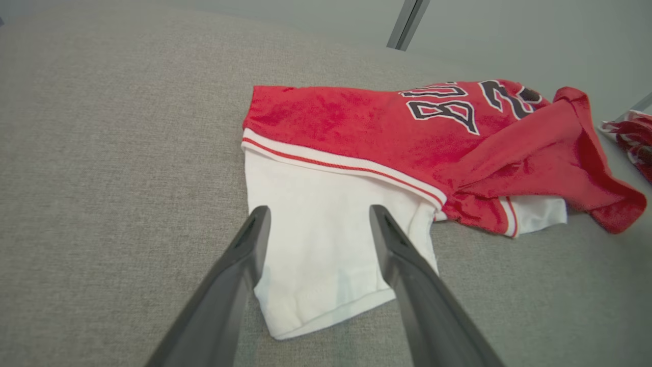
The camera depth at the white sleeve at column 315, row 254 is 15 cm.
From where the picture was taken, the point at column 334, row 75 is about 29 cm away.
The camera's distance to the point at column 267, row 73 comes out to 26 cm.
